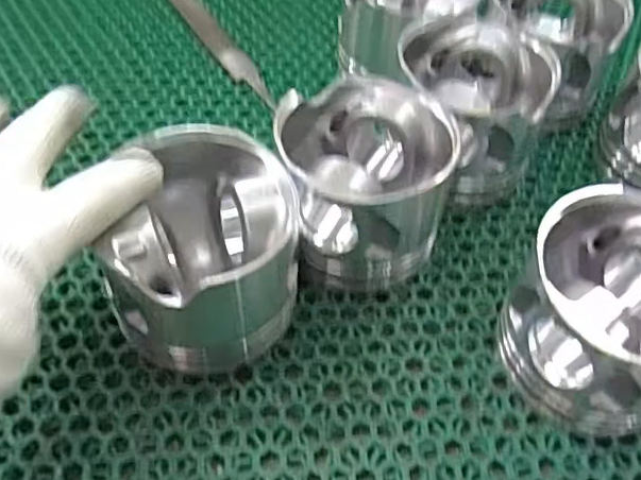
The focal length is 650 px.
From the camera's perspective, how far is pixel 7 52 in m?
0.453

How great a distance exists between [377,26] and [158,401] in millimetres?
262

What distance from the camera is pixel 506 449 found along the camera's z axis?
0.971 feet

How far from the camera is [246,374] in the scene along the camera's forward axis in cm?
31.1

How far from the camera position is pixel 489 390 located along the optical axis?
31.2 centimetres

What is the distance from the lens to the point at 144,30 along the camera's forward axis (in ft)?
1.558

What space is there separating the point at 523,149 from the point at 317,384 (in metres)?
0.177

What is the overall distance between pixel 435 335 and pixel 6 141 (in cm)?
21.2

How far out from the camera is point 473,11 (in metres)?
0.392

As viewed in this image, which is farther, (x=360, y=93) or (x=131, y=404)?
(x=360, y=93)

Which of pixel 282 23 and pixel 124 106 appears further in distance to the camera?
pixel 282 23

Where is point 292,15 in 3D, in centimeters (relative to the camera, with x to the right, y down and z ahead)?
(-2.1, -17.1, 49.8)

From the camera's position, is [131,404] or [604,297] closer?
[604,297]

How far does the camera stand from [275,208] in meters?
0.283

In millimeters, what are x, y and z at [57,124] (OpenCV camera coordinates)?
(-108, -47, 273)

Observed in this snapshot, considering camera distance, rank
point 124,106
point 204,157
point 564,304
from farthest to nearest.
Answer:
point 124,106 → point 204,157 → point 564,304

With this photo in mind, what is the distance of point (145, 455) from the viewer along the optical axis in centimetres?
28.7

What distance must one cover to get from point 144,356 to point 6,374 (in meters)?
0.096

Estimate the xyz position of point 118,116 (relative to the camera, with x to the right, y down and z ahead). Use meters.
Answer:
(-0.128, -0.078, 0.419)

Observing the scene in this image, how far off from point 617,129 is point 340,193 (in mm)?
193

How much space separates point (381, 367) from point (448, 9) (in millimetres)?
221

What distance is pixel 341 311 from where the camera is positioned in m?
0.336

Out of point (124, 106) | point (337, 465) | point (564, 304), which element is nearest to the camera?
point (564, 304)
